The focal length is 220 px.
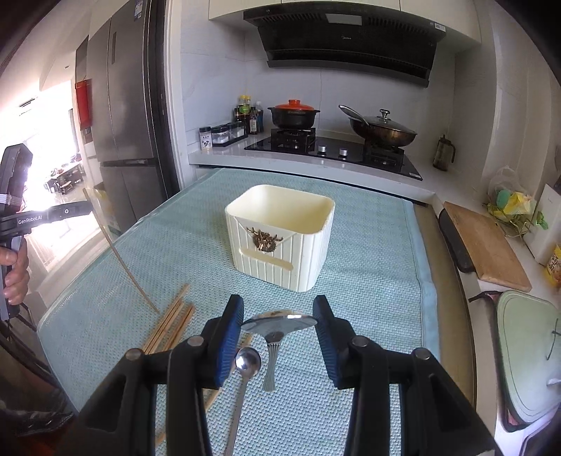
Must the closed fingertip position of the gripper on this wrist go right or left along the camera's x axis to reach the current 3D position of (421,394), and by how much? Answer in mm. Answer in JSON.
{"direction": "right", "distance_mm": 46}

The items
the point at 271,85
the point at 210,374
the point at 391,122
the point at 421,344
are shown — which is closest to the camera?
the point at 210,374

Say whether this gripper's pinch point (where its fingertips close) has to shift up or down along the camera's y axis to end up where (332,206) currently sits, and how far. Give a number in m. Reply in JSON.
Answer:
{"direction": "up", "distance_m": 0.098}

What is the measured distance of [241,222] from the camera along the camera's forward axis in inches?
12.59

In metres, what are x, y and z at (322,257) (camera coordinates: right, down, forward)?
(0.076, 0.026, 0.359)

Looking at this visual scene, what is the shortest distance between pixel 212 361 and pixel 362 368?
55 millimetres

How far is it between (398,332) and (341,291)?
0.412ft

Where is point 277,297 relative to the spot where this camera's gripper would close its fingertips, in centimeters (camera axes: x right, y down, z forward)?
(0.0, 5.5, 22.3)

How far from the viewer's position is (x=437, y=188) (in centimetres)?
60.6

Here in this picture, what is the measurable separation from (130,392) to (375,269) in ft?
1.408

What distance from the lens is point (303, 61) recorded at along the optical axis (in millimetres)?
832

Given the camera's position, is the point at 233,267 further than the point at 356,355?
Yes

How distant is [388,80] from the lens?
0.792 m

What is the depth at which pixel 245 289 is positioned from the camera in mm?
364

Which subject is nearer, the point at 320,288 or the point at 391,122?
the point at 320,288

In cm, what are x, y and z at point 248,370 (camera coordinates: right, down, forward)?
(-3.8, 16.5, 24.2)

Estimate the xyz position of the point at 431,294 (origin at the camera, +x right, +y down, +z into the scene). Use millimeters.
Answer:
(297, 100, 330)

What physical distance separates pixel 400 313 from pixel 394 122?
82.1 cm

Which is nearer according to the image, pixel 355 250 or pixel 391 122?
pixel 355 250

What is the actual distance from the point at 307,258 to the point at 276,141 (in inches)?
30.81

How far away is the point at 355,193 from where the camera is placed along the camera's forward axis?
651 millimetres

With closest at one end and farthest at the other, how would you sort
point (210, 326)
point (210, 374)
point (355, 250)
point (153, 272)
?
point (210, 374), point (210, 326), point (153, 272), point (355, 250)

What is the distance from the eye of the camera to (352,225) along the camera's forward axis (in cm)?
51.7

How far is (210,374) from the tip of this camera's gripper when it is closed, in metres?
0.069

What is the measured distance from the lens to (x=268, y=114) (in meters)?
1.158

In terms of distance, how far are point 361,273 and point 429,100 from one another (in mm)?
1123

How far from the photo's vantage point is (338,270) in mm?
396
